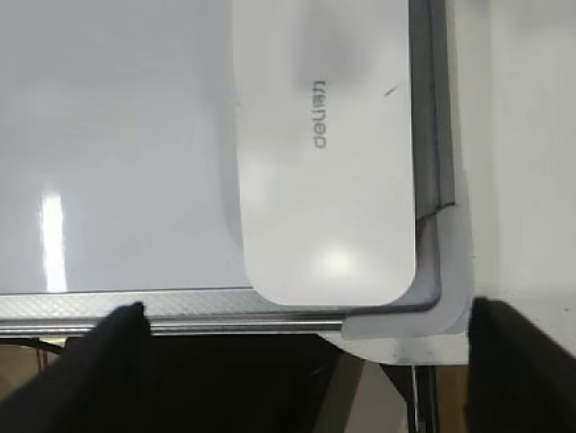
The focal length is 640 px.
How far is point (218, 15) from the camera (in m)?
0.256
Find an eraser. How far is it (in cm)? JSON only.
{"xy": [324, 112], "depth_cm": 21.7}
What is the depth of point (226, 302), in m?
0.259
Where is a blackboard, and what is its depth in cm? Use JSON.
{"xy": [58, 87], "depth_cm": 27.0}
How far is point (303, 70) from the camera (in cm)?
21.8
